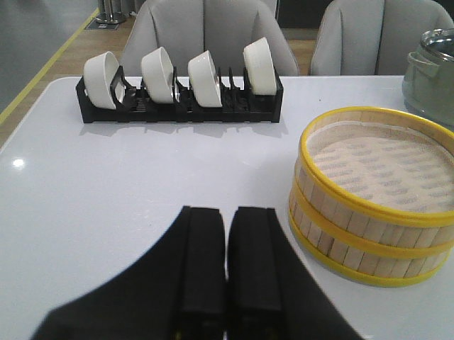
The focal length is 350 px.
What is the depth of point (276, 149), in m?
0.66
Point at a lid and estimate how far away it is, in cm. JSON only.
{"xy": [437, 42], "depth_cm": 75.6}
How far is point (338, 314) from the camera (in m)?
0.07
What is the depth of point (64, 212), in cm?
51.4
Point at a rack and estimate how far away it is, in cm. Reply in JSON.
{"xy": [243, 106], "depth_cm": 74.6}
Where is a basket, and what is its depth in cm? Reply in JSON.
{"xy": [362, 237], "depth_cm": 39.6}
